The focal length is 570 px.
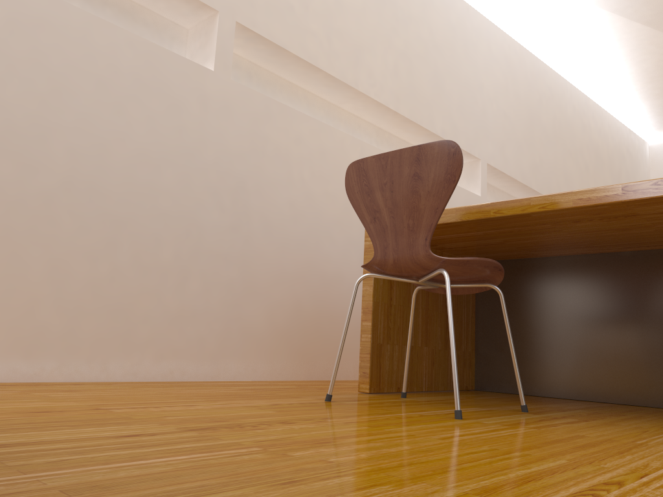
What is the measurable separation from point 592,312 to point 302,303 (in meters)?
1.18

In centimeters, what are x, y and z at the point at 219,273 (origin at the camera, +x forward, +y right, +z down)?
(223, -43, 10)

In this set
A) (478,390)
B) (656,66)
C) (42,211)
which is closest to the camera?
(42,211)

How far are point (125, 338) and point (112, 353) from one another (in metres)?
0.06

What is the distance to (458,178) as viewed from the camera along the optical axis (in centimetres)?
145

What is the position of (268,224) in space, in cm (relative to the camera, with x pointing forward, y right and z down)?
(244, -27, -10)

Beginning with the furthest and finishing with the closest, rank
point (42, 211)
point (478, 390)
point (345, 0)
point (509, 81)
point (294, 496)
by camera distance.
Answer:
point (509, 81) > point (345, 0) > point (478, 390) > point (42, 211) > point (294, 496)

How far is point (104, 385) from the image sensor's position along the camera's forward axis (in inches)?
68.1

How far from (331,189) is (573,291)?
3.82ft

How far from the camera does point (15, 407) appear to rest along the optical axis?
1.12 m

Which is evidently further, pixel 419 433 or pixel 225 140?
pixel 225 140

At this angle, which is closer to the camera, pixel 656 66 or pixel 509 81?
pixel 509 81

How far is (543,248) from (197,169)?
1.34 metres

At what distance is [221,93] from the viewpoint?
2305mm

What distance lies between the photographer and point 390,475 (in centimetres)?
68

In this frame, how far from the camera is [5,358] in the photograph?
5.41 ft

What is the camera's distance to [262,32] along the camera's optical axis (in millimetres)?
2500

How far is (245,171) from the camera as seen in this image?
237 cm

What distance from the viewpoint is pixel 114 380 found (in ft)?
6.19

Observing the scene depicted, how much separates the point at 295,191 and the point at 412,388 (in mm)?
1005

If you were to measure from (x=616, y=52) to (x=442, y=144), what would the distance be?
490 centimetres

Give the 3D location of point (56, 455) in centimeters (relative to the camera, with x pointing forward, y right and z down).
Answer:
(69, -33, 25)

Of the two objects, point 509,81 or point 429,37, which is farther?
point 509,81
